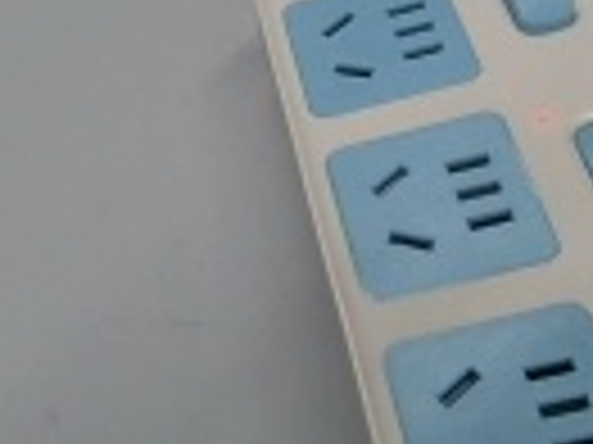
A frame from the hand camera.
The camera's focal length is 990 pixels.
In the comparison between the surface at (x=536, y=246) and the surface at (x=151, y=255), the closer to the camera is the surface at (x=536, y=246).
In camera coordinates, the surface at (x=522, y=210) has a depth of 17.8cm.
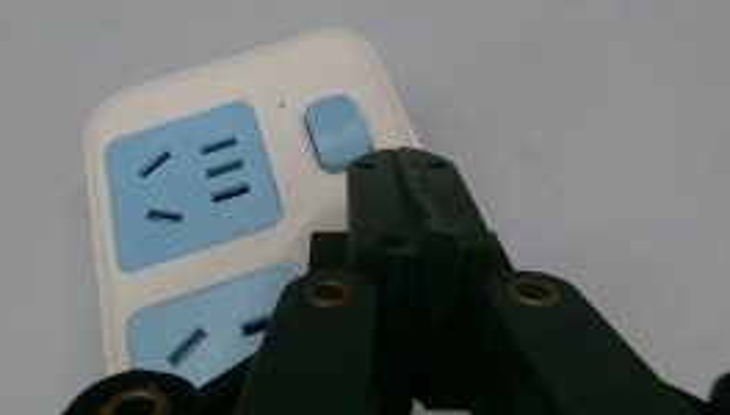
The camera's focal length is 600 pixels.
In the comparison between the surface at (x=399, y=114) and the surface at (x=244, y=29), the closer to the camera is the surface at (x=399, y=114).
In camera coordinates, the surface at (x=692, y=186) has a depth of 14.9cm.
